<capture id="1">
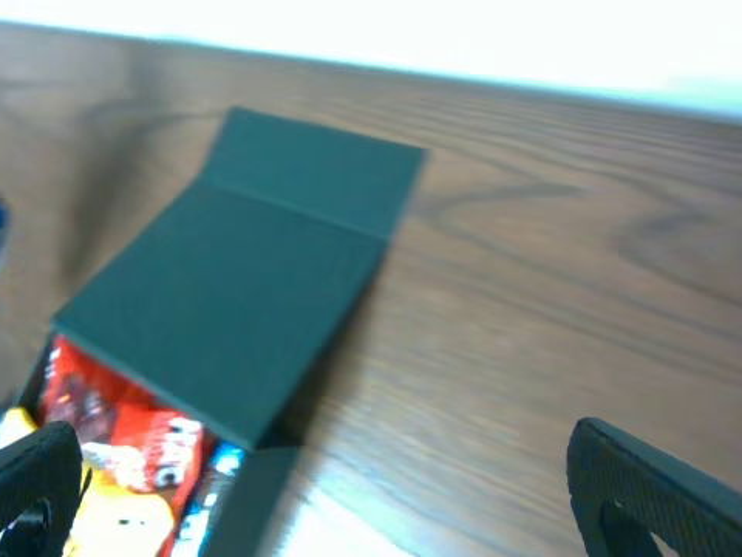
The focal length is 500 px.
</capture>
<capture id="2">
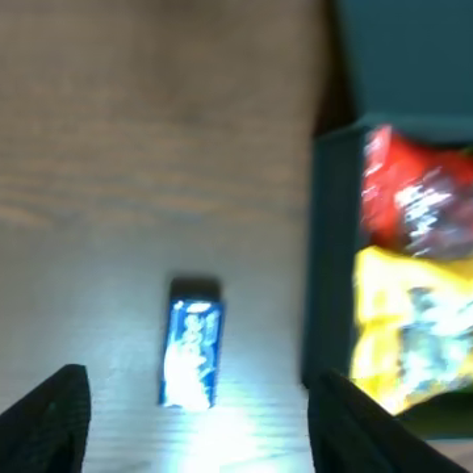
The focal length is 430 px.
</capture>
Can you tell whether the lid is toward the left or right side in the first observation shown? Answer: Left.
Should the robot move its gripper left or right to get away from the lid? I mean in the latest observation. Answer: Left.
